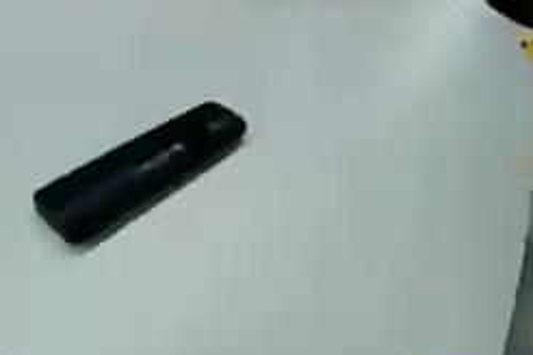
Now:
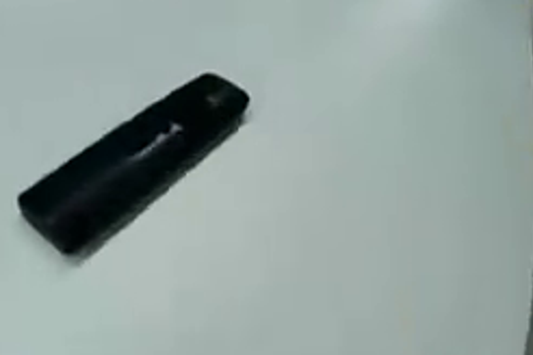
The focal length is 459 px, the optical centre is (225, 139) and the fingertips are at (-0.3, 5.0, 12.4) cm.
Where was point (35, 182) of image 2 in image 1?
[50, 182]
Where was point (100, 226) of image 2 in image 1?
[101, 226]
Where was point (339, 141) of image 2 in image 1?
[332, 167]
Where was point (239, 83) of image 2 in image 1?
[238, 111]
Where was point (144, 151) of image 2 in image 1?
[148, 164]
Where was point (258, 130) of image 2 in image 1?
[258, 153]
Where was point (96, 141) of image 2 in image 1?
[105, 153]
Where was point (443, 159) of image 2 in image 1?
[432, 186]
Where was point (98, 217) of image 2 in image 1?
[99, 220]
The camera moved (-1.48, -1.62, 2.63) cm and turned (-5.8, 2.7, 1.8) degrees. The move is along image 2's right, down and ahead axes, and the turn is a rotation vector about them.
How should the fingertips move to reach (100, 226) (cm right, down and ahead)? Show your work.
Match in image 1: (101, 226)
Lens distortion: small
Corrected for the turn = (101, 226) rotated by (5.8, -2.7, -1.8) degrees = (82, 184)
Disparity in y = 184 - 226 = -42 px
Pixels from centre = 184 - 139 = 45 px
Depth = (focal length × move down - pixels from centre × move ahead) / disparity = (459 × (-1.62) - 45 × 2.63) / (-42) = (-743.58 - 118.35) / (-42) = -861.93 / (-42) = 20.5 cm
Right of the camera ≈ -5.8 cm
Down from the camera ≈ 4.0 cm
From the fingertips = (right, down, depth) - fingertips = (-5.8, 4.0, 20.5) - (-0.3, 5.0, 12.4) = (-5.5, -1.0, 8.1) cm
Is that point where the fingertips would close? no
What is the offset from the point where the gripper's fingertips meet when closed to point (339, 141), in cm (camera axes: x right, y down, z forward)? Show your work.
Match in image 1: (332, 167)
Lens distortion: small
Corrected for the turn = (332, 167) rotated by (5.8, -2.7, -1.8) degrees = (309, 117)
Disparity in x = 309 - 339 = -30 px
Pixels from centre = 309 - 225 = 84 px
Depth = (focal length × move right - pixels from centre × move ahead) / disparity = (459 × (-1.48) - 84 × 2.63) / (-30) = (-679.32 - 220.92) / (-30) = -900.24 / (-30) = 30.0 cm
Right of the camera = (x - centre x) × depth / focal length = (339 - 225) × 30.0 / 459 = 7.5 cm
Down from the camera = (y - centre y) × depth / focal length = (141 - 139) × 30.0 / 459 = 0.1 cm
From the fingertips = (right, down, depth) - fingertips = (7.5, 0.1, 30.0) - (-0.3, 5.0, 12.4) = (7.8, -4.9, 17.6) cm
Is that point where the fingertips would close? no
